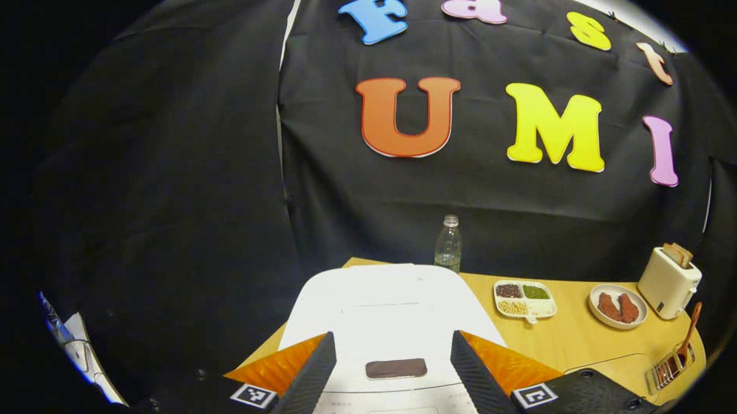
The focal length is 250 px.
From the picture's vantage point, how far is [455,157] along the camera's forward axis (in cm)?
67.0

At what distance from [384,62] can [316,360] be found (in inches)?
33.37

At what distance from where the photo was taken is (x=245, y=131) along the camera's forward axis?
686mm

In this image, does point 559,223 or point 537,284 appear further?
point 559,223

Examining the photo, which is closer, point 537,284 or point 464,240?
point 537,284

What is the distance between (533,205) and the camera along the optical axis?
0.617 meters

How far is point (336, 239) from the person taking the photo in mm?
853

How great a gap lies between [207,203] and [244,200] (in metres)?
0.129

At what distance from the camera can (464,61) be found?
590 mm

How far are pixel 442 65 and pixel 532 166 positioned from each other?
44.6 centimetres

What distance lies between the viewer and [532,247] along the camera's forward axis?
64.0 centimetres

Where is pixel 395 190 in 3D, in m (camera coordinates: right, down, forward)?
(0.081, -0.056, 0.745)

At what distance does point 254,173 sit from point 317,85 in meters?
0.388

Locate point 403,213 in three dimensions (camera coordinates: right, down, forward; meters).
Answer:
(0.109, 0.024, 0.752)

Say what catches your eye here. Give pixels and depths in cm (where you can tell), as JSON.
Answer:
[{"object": "white rice cooker", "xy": [388, 335]}, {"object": "clear water bottle", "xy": [448, 244]}, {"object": "plate", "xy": [617, 306]}, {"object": "wooden table", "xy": [573, 343], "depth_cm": 29.4}, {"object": "white toaster", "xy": [668, 281]}]

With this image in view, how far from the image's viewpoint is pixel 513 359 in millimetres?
85

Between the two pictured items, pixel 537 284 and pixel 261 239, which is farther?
pixel 261 239

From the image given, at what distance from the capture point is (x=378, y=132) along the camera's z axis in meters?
0.728
